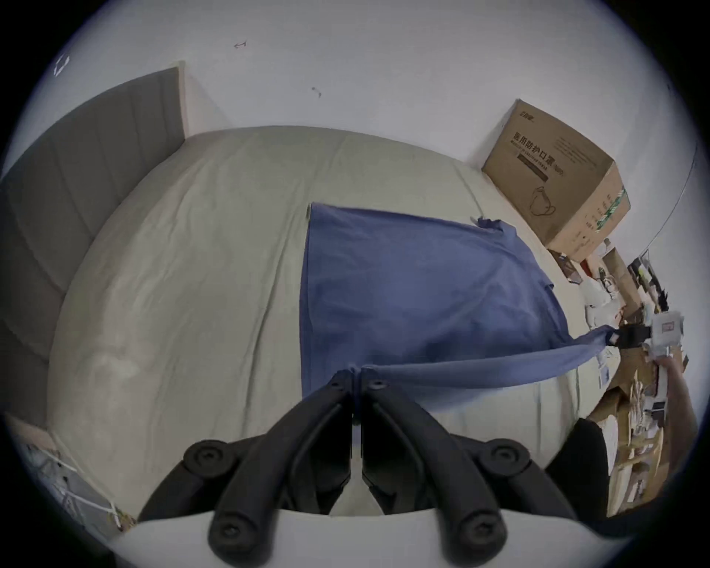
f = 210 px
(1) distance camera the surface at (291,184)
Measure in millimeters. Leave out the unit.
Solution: 427
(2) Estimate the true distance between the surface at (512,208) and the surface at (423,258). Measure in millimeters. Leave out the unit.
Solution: 710
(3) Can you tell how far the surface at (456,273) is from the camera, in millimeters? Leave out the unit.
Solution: 373
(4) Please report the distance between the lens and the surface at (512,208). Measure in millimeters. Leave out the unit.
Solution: 712
